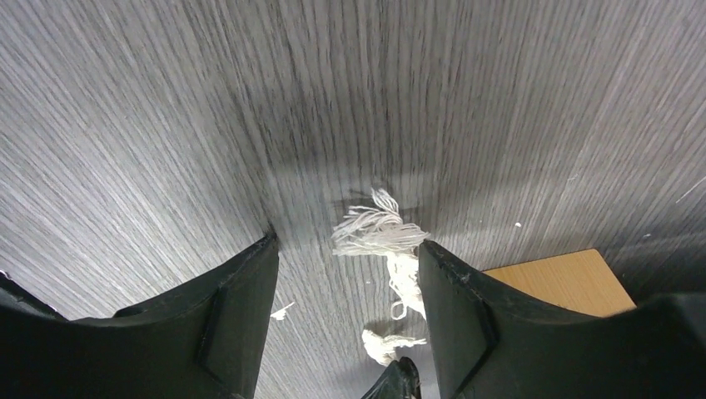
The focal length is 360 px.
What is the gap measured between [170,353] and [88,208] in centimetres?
9.3

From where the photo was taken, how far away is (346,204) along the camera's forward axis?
0.14 meters

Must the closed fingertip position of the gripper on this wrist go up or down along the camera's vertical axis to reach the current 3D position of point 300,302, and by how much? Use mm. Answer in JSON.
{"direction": "down", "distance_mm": 34}

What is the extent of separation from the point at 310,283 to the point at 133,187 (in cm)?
8.7

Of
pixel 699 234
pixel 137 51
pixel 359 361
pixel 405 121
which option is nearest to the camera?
pixel 137 51

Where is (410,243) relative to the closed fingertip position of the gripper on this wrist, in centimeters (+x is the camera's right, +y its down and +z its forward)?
(2.7, 0.0, 0.3)

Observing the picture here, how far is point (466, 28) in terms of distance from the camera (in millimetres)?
95

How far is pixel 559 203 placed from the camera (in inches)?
5.89

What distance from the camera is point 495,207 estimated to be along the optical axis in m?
0.15

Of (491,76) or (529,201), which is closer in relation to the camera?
(491,76)

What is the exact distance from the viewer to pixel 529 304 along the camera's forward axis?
0.08 m

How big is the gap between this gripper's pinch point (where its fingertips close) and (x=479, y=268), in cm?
7.4

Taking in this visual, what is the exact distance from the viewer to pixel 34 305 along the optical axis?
0.16 meters

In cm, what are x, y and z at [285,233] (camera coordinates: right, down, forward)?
(-2.7, 1.3, 14.6)

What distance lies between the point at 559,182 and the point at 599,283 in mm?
61

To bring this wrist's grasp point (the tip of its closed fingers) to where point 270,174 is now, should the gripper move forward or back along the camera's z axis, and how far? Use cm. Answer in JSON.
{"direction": "back", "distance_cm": 2.6}

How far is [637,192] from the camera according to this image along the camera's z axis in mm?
149

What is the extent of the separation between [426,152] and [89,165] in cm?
11.0

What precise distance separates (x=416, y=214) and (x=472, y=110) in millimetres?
49

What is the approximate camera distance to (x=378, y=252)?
15.6 cm

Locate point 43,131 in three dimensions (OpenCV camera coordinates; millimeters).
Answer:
(-90, -21, 104)

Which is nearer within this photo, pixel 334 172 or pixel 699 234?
pixel 334 172

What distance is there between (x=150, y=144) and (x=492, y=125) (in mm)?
109

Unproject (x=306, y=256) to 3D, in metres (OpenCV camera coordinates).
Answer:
(-0.020, 0.024, 0.158)

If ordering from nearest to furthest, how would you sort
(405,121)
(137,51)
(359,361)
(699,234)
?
(137,51), (405,121), (699,234), (359,361)

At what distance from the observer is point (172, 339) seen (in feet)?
0.20

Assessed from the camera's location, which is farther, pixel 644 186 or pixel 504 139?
pixel 644 186
